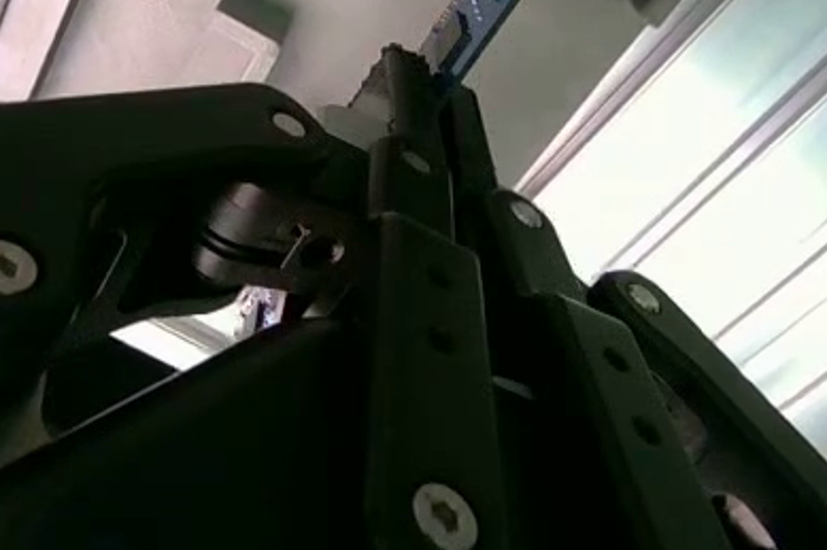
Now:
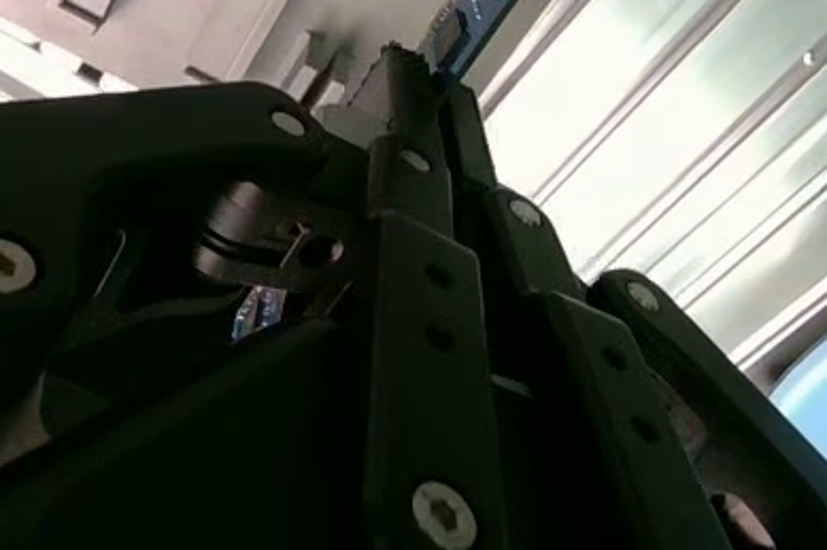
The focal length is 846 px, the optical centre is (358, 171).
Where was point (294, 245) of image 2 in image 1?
moved
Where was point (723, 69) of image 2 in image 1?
[804, 170]
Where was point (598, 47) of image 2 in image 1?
[648, 145]
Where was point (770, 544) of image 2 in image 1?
on the gripper
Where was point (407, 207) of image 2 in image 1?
on the gripper
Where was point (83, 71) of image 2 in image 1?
hidden
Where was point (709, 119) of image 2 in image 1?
[782, 229]
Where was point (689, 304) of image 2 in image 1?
hidden
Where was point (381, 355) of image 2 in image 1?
on the gripper
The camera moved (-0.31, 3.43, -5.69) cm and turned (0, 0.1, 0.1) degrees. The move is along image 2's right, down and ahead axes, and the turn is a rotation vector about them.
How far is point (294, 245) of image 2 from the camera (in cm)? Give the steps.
Match in image 1: it moved, so can't triangulate
Depth ≈ 11.3 cm
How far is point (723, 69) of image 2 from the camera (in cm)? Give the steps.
Match in image 1: (804, 170)
Lens distortion: small
With the camera's turn undone = (804, 170) rotated by (0, -0.1, -0.1) degrees = (802, 169)
Disparity in y = 169 − 69 = 100 px
Pixels from centre = 169 − 171 = -2 px
Depth = (focal length × move down − pixels from centre × move ahead) ÷ disparity = (846 × 3.43 − (-2) × (-5.69)) ÷ 100 = (2901.78 − 11.38) ÷ 100 = 2890.4 ÷ 100 = 28.9 cm
